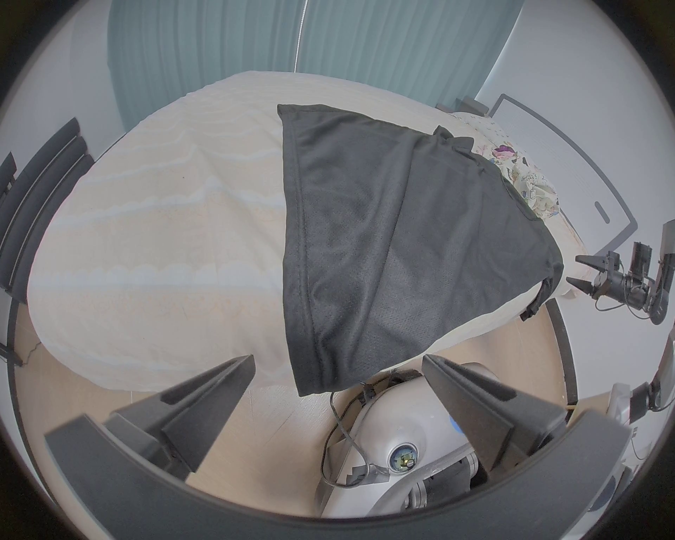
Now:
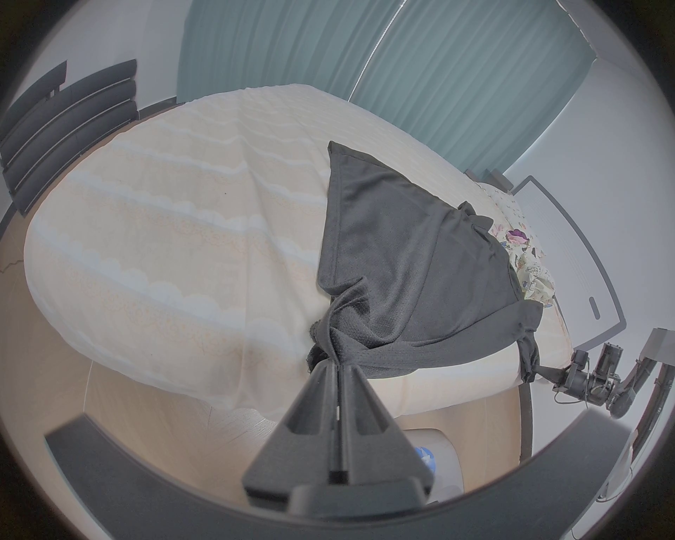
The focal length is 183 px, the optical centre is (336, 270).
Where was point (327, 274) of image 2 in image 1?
[293, 206]
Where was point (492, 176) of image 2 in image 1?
[464, 104]
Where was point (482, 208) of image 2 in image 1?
[460, 133]
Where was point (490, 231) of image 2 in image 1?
[474, 150]
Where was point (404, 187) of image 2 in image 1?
[366, 125]
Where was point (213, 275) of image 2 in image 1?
[183, 244]
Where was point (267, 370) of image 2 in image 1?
[252, 317]
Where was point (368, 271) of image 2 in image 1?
[339, 197]
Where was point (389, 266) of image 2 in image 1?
[364, 190]
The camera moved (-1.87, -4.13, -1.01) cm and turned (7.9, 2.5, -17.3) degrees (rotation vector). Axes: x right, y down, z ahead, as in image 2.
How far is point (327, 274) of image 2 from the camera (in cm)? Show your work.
In image 1: (293, 206)
Lens distortion: small
With the camera's turn undone = (293, 206) rotated by (-7.9, -2.5, 17.3) degrees = (303, 222)
Shift in y = 222 − 274 = -52 px
Pixels from centre = 222 − 270 = -48 px
Depth = (focal length × move down − pixels from centre × move ahead) / shift = (183 × (-4.13) − (-48) × (-1.01)) / (-52) = (-755.79 − 48.48) / (-52) = -804.27 / (-52) = 15.5 cm
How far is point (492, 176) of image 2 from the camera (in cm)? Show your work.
In image 1: (464, 104)
Lens distortion: too large to triangulate
Depth ≈ 141.8 cm
